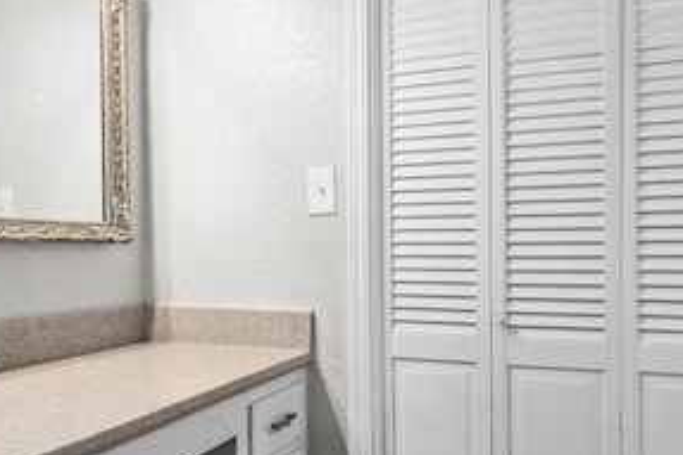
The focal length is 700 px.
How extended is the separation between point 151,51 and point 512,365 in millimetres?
1407

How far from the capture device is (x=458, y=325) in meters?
1.82

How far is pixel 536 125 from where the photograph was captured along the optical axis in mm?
1741

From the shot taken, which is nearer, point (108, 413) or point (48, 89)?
point (108, 413)

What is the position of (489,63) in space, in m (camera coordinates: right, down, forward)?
(0.38, -0.42, 1.78)

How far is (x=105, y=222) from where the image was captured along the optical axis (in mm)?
2000

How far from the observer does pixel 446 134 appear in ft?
6.02

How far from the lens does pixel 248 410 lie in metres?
1.62

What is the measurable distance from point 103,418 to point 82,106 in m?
1.03

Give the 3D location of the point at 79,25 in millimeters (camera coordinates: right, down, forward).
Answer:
(-695, -540, 1955)

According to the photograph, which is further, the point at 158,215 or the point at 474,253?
the point at 158,215

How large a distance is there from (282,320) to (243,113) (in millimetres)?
603

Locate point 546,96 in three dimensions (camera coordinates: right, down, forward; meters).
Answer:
(0.51, -0.32, 1.73)

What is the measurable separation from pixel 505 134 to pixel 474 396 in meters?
0.68

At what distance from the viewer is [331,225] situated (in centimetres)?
193

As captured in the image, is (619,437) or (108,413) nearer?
(108,413)

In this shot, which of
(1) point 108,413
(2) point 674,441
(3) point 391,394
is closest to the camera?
(1) point 108,413

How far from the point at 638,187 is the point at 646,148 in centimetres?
9

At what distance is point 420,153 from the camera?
6.11 ft

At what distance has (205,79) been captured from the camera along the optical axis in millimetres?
2108

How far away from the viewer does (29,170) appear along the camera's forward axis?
1778 millimetres

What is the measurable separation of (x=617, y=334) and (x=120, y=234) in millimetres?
1368

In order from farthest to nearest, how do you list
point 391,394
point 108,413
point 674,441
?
point 391,394 > point 674,441 > point 108,413
